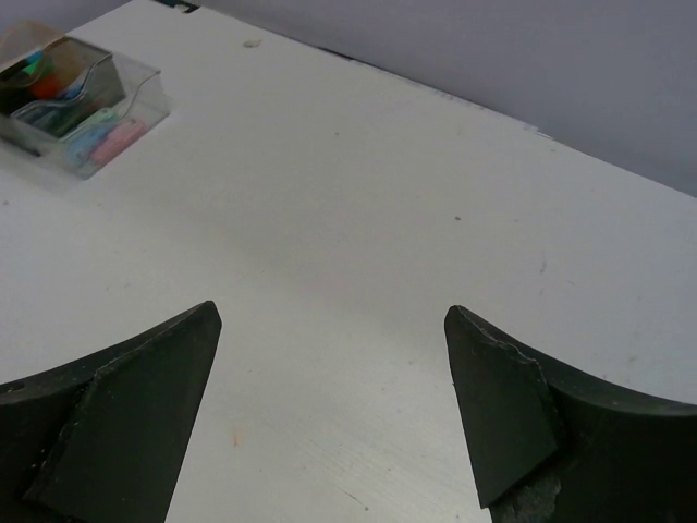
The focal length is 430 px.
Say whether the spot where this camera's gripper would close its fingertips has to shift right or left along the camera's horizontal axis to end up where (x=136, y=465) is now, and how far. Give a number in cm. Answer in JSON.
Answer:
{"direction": "left", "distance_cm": 4.1}

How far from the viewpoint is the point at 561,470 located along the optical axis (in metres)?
0.072

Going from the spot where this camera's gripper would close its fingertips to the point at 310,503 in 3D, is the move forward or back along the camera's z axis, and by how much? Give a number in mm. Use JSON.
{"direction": "forward", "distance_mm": 186}

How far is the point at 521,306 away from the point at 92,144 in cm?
53.9

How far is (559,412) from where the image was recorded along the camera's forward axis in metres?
0.072

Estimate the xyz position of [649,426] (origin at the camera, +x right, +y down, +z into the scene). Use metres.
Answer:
(0.036, 0.019, 0.051)

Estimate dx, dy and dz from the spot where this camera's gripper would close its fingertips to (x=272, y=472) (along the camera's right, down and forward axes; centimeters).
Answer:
(-5.6, 15.1, 19.8)

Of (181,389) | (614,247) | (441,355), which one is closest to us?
(181,389)

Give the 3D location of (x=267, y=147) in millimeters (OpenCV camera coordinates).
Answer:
(-108, -160, 566)

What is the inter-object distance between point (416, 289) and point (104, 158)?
417mm

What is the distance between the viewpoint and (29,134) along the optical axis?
488 mm

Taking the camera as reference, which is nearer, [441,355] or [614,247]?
[441,355]

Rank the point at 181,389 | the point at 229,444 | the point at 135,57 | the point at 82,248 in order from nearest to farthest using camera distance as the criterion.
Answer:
the point at 181,389 < the point at 229,444 < the point at 82,248 < the point at 135,57

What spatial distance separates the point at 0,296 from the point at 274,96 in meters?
0.425

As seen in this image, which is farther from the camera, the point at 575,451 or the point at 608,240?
the point at 608,240

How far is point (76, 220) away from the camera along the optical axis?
1.575 ft

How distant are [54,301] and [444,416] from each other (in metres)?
0.395

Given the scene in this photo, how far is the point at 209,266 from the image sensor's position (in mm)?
456

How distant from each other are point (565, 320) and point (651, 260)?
0.153 m

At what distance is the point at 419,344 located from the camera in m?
0.418

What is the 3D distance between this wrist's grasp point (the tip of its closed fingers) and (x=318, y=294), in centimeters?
29.6

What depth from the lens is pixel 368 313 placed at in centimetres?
43.6

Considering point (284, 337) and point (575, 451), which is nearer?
point (575, 451)

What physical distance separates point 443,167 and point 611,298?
0.253 meters

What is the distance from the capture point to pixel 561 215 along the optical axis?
52.8 centimetres

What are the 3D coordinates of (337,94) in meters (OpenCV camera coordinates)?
(-0.018, -0.262, 0.642)

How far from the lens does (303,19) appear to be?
0.724 m
